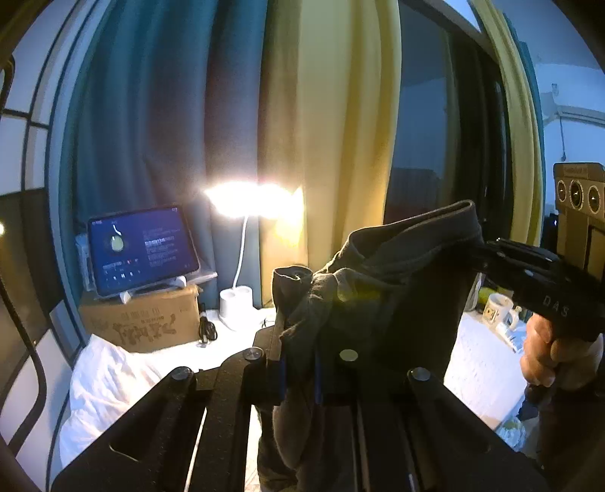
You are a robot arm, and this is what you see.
Compute the depth difference, the curtains near (329, 133) minus the dark garment near (397, 288).
[A] 78.9 centimeters
[B] 55.1 centimeters
[C] 38.5 centimeters
C
Compute the depth difference, the surface at (441, 148) minus the surface at (442, 317).
[A] 204.9 centimeters
[B] 95.5 centimeters
[C] 44.5 centimeters
B
Say whether the surface at (374, 125) is located less than 24 centimeters from the camera that shot this.
[A] No
[B] Yes
A
What's the depth of the surface at (327, 184) in this frame?
[A] 21.0 centimeters
[B] 34.9 centimeters
[C] 58.0 centimeters
C
From the camera, how far is the surface at (370, 73)?
[A] 150.7 centimeters
[B] 85.1 centimeters
[C] 266.8 centimeters
[D] 48.1 centimeters
D
Range to the surface at (481, 349)?
[A] 26.4 centimeters
[B] 43.1 centimeters
[C] 16.2 centimeters
[D] 70.3 centimeters
B
